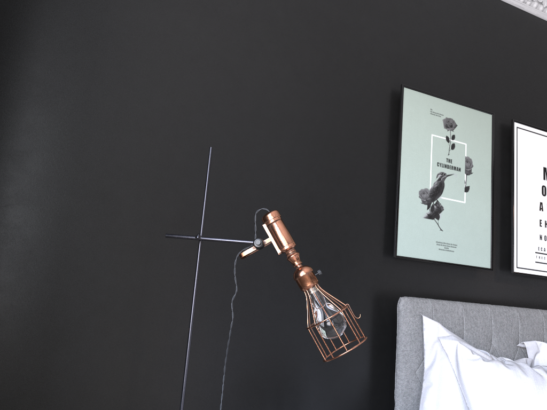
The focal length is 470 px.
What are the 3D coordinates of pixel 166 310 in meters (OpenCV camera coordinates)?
(-0.51, 0.45, 2.24)

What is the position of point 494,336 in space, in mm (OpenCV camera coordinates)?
(1329, 732, 2850)

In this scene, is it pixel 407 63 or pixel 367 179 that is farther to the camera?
pixel 407 63

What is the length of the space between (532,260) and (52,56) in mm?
3159

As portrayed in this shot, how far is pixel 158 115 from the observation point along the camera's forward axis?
2.33 metres

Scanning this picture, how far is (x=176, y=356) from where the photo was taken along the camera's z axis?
2.23 meters

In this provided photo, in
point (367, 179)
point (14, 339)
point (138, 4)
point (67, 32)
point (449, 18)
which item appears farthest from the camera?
point (449, 18)

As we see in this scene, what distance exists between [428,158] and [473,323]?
1.03 metres

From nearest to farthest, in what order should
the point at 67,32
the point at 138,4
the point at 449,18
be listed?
the point at 67,32
the point at 138,4
the point at 449,18

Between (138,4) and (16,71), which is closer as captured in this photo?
(16,71)

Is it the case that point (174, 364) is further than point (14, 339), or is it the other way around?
point (174, 364)

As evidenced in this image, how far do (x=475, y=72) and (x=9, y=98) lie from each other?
287 centimetres

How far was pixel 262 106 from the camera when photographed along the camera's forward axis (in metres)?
2.57

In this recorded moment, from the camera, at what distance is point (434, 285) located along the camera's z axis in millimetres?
2921

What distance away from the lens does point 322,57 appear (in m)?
2.77

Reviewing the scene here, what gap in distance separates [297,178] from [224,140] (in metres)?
0.45

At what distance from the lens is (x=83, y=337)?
6.80ft

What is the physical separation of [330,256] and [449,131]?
120cm

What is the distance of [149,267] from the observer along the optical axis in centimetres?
223

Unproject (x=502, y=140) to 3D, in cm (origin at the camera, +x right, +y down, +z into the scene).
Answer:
(161, -52, 333)

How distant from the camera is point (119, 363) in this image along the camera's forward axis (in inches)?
83.6

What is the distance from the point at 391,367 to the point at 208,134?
5.46ft

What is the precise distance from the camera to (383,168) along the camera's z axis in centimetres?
286
